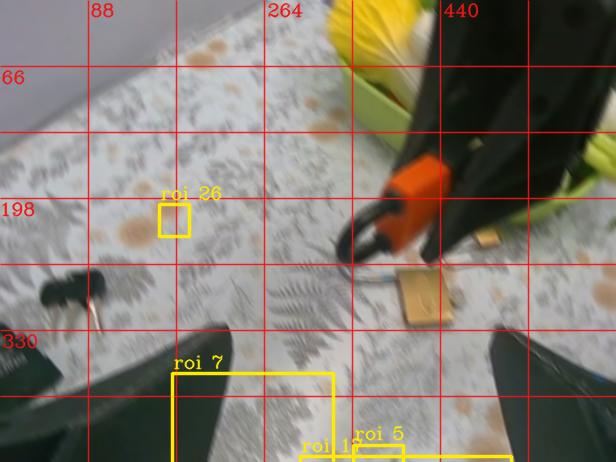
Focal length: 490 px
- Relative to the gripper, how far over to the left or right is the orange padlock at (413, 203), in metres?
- 0.021 metres right.
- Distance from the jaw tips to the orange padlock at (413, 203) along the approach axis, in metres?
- 0.070 metres.
